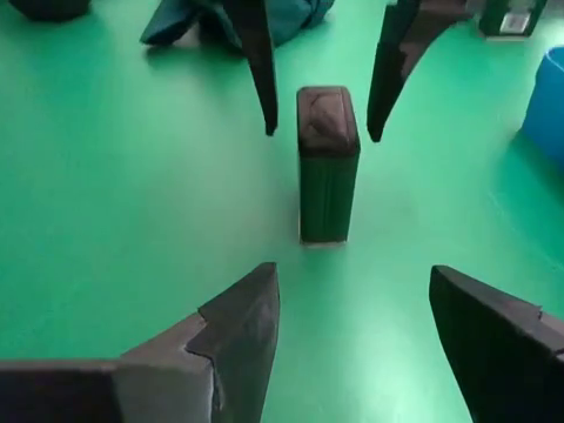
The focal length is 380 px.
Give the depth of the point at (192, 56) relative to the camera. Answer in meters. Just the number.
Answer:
0.417
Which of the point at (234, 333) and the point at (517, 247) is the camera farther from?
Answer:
point at (517, 247)
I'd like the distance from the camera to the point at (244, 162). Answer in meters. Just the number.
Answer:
0.306
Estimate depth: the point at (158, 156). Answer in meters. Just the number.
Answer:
0.315
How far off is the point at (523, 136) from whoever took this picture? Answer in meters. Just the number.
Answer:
0.310
